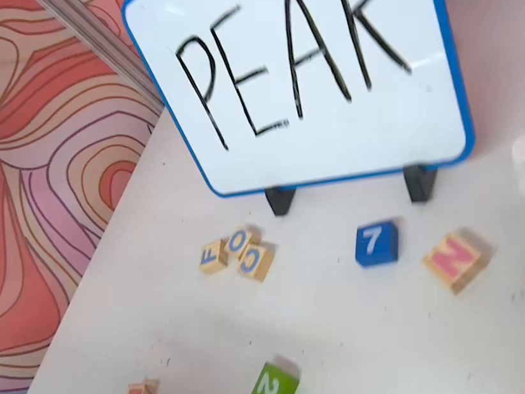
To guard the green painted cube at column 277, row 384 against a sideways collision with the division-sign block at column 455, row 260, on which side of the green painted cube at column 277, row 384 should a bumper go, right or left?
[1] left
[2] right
[2] right
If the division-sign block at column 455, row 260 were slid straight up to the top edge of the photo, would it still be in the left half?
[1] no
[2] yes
[1] no
